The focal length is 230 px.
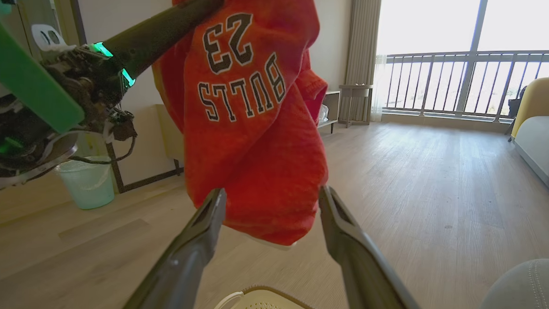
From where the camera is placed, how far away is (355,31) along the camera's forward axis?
3.058 metres

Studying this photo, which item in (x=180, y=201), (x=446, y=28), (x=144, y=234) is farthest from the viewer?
(x=446, y=28)

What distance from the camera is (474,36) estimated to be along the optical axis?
2.573 metres

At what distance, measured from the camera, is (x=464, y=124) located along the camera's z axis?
8.948 ft

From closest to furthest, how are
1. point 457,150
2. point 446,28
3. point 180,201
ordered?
point 180,201, point 457,150, point 446,28

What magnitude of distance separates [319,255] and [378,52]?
293.6cm

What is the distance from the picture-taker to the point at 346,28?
305.0 cm

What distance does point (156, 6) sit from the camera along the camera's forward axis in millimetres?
1331

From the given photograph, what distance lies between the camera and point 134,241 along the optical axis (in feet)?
3.137

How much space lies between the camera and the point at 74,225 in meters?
1.065

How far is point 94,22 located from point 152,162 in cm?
84.4

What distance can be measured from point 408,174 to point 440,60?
7.047 feet

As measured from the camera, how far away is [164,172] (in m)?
1.614

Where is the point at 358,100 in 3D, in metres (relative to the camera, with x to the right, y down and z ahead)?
(1.098, -0.704, 3.062)

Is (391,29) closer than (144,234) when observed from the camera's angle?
No

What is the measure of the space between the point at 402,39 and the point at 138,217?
3507 mm

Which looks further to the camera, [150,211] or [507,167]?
[507,167]

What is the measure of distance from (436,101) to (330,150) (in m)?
1.925

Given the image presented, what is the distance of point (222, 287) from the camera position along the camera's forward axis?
2.413 feet

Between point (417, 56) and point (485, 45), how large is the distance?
2.261 feet

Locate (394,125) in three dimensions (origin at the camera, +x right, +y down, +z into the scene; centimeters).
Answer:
(158.1, -38.5, 306.8)

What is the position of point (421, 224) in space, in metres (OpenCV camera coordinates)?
(0.660, 0.316, 1.037)

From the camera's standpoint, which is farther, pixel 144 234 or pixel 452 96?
pixel 452 96
